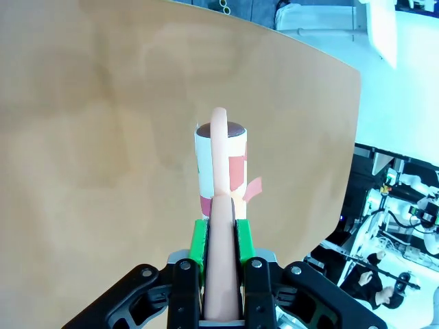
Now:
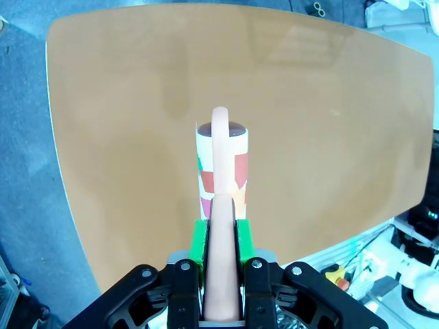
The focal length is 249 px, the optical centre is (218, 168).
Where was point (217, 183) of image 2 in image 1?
moved
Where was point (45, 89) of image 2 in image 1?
out of view
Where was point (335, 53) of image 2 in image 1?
[243, 71]
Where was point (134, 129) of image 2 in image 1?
out of view
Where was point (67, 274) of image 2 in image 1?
out of view
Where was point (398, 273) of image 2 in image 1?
hidden
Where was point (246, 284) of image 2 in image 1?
on the gripper
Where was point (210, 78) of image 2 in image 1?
[12, 138]
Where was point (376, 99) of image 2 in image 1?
[295, 132]
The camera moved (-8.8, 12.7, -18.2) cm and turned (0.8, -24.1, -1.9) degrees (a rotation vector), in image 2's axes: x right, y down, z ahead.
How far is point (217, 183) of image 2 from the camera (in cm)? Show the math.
In image 1: it moved, so can't triangulate
Estimated depth: about 15.9 cm
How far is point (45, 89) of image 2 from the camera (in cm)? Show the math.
In image 1: out of view, so can't triangulate
Estimated depth: about 91.6 cm
